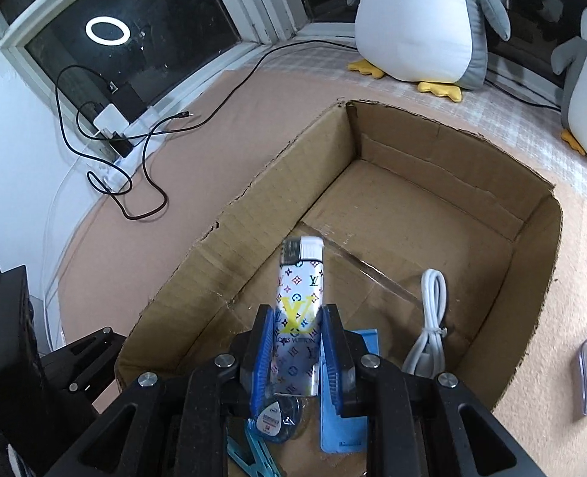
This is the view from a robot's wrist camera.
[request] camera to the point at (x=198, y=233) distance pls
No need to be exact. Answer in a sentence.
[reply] Relative to the camera, the point at (x=198, y=233) sits at a depth of 24 centimeters.
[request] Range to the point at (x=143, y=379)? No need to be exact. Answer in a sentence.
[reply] From the lens, the point at (x=143, y=379) is about 6 centimeters away.
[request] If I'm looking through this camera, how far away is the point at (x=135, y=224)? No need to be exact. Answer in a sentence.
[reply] The camera is separated from the point at (x=135, y=224) by 28 centimeters.
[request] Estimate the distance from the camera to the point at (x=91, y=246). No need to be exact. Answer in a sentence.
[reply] The distance between the lens and the point at (x=91, y=246) is 30 centimeters.
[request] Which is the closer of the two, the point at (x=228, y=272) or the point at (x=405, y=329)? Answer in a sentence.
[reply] Of the point at (x=228, y=272) and the point at (x=405, y=329), the camera is closer to the point at (x=405, y=329).
